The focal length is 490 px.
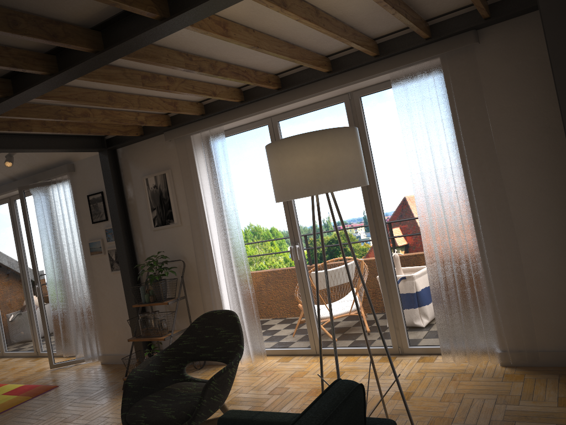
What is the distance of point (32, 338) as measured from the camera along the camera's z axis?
6.80 meters

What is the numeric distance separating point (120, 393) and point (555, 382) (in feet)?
11.8

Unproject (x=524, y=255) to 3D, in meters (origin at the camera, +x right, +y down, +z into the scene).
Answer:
(1.66, 0.44, 3.37)

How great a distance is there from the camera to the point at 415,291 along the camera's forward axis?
401cm

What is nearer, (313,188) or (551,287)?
(313,188)

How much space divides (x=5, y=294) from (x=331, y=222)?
212 inches

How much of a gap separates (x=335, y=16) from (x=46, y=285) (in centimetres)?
487

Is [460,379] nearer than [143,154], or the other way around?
[460,379]

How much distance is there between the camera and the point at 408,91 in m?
3.64

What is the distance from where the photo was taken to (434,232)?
358cm

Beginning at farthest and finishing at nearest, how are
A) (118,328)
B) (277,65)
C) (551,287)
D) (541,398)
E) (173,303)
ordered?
(118,328) → (173,303) → (277,65) → (551,287) → (541,398)

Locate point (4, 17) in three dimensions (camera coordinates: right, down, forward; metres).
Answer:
(-1.20, -0.75, 2.11)

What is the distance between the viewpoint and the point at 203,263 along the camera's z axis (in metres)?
4.80

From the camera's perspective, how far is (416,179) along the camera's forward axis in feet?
12.1

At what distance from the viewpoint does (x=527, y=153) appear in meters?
3.32

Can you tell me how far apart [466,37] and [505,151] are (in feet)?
2.72

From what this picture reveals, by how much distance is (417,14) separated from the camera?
126 inches

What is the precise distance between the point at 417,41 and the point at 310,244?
1.97 meters

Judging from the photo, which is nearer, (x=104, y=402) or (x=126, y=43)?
(x=126, y=43)

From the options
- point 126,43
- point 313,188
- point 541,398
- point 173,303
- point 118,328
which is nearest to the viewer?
point 313,188

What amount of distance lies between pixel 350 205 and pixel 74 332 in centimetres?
374

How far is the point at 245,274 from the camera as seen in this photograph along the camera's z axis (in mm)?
4566

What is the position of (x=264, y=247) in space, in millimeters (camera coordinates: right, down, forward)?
(-179, 541, 4736)
